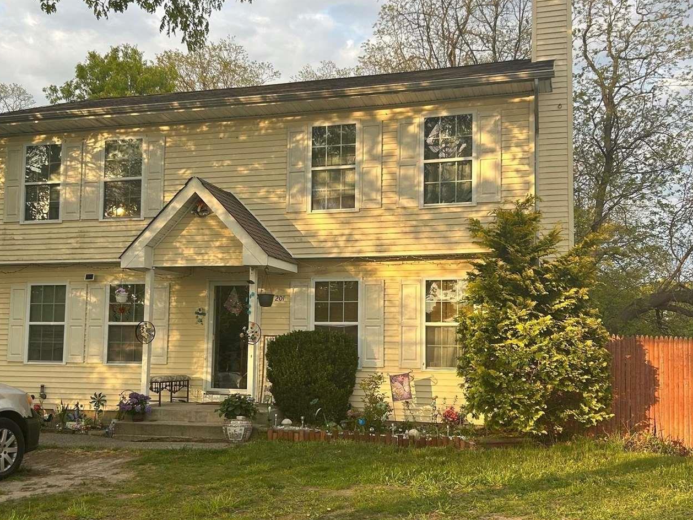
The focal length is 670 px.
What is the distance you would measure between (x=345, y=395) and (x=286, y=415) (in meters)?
1.03

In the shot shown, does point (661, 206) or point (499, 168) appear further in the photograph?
point (661, 206)

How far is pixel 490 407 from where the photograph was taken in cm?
940

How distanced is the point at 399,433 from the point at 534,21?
795 cm

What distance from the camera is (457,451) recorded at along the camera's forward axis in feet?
30.2

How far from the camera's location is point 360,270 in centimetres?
1216

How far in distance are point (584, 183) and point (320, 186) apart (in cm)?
1261

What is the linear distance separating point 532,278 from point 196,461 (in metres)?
5.33

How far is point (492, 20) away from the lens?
24618 millimetres

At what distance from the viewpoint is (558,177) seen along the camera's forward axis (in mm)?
11466

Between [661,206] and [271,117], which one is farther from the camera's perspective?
[661,206]

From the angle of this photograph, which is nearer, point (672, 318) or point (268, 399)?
point (268, 399)

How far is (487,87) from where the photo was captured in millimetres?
11376

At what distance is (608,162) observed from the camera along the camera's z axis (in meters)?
21.4

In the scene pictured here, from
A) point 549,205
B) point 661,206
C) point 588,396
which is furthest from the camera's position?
point 661,206

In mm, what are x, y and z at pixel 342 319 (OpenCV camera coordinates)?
(-71, 1096, 12145)

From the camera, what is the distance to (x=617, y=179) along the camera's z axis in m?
21.4

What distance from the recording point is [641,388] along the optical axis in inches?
405

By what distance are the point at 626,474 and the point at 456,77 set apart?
672 cm

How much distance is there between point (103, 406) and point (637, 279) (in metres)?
16.2

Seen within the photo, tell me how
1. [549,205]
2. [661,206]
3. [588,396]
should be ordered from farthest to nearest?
[661,206] → [549,205] → [588,396]

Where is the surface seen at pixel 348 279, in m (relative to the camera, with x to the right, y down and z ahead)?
(0.04, 0.36, 12.20)

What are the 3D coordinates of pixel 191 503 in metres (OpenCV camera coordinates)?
(-1.50, 2.35, 6.31)
